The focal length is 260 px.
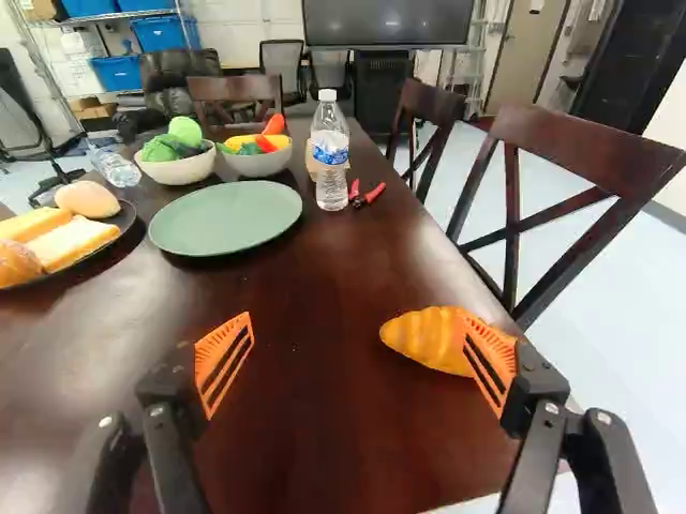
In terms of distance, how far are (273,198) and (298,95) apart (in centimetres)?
294.6

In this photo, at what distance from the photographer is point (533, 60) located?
3.646 metres

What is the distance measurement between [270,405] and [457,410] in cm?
16.5

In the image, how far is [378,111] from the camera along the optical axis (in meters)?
2.919

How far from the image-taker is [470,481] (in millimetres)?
186

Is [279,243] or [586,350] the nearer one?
[279,243]

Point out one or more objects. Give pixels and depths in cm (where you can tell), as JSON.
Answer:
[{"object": "croissant", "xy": [424, 338], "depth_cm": 24.0}, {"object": "chairs", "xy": [583, 162], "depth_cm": 44.4}, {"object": "water bottle", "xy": [329, 160]}, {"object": "dark wooden desk", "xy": [310, 285], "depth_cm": 34.1}, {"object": "empty green plate", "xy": [224, 220], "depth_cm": 45.6}]

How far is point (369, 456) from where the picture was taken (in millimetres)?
199

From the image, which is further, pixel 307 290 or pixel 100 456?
pixel 307 290

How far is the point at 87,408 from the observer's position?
8.81 inches

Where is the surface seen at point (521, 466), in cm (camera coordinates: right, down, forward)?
(5.7, 6.8, 8.6)

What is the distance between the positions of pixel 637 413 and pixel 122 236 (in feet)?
4.966

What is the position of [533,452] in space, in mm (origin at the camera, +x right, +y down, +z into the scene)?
(64, 66, 90)

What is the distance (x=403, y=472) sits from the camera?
7.52 inches

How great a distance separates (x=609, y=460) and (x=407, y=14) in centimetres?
349.7

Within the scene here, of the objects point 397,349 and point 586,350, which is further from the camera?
point 586,350

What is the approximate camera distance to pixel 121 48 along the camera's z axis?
2.891m

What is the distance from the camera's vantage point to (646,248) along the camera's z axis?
1.495m
